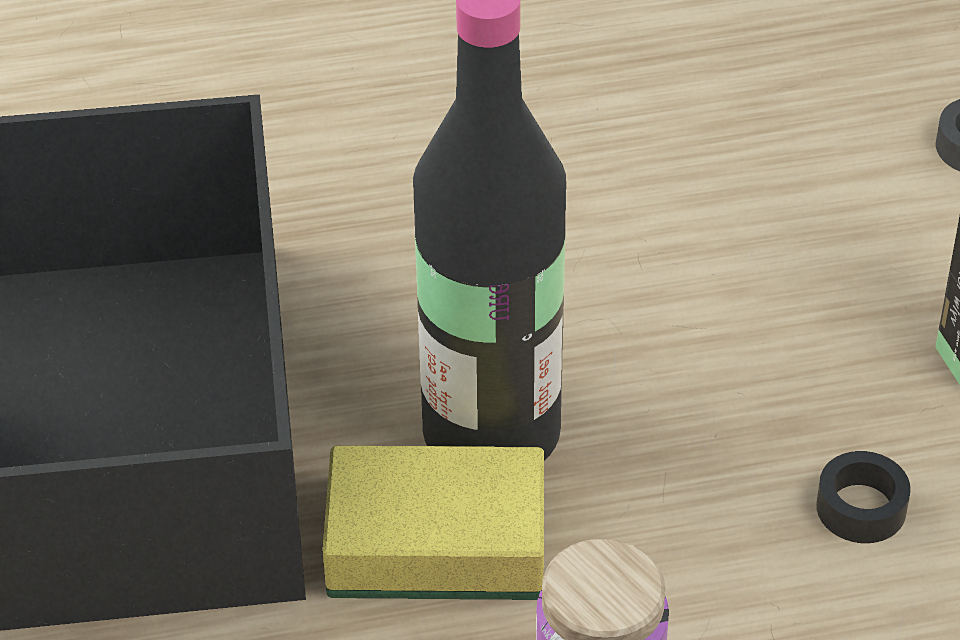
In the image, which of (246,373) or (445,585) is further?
(246,373)

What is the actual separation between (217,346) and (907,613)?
0.41 meters

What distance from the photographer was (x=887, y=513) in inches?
50.79

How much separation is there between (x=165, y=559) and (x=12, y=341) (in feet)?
0.73

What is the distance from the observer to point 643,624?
113.2cm

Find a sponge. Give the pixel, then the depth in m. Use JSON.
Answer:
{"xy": [434, 522], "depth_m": 1.263}

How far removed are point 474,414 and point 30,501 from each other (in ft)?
0.79

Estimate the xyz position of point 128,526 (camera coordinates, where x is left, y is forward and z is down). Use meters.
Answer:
(0.173, 1.219, 0.102)

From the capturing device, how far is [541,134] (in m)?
1.20

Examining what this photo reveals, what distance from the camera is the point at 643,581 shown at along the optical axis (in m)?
1.15

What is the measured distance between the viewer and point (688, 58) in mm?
1570

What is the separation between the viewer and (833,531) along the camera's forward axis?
1.30 metres

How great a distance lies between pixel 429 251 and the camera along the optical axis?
1228 mm

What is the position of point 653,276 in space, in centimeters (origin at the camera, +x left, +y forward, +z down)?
(-10.1, 143.7, -2.5)

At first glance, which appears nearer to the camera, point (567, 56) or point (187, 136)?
point (187, 136)

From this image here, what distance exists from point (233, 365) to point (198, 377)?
0.069 ft

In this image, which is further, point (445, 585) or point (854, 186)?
point (854, 186)

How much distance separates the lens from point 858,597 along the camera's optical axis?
127.6 centimetres
